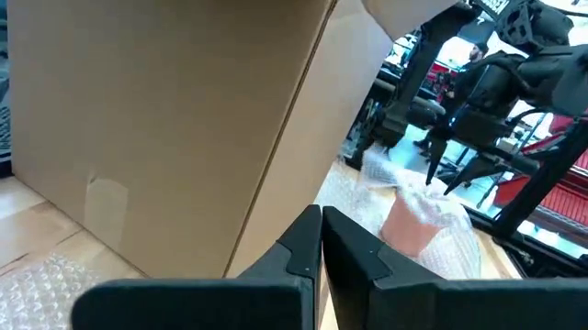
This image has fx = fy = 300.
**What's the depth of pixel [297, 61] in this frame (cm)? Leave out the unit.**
15.9

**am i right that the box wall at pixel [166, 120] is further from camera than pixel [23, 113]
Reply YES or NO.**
NO

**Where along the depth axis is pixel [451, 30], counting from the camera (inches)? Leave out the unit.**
22.5

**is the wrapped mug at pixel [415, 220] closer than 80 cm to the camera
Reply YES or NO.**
YES

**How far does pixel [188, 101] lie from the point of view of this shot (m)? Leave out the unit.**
0.193

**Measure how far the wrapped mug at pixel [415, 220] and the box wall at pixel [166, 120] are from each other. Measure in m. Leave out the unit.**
0.372

